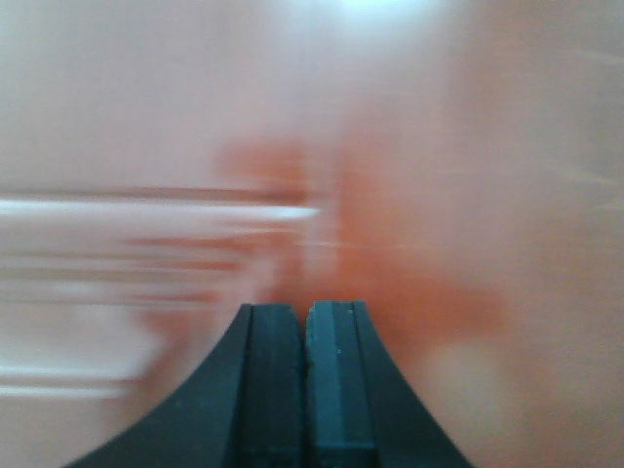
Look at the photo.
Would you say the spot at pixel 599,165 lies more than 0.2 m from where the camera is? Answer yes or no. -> No
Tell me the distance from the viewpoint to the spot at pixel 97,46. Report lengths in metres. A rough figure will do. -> 0.15 m
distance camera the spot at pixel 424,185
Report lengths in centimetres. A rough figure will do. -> 16 cm
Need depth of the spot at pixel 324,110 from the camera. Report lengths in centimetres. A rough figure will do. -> 16 cm
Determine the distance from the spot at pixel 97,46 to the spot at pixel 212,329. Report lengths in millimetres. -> 98 mm
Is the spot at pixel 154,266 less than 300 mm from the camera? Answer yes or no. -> Yes
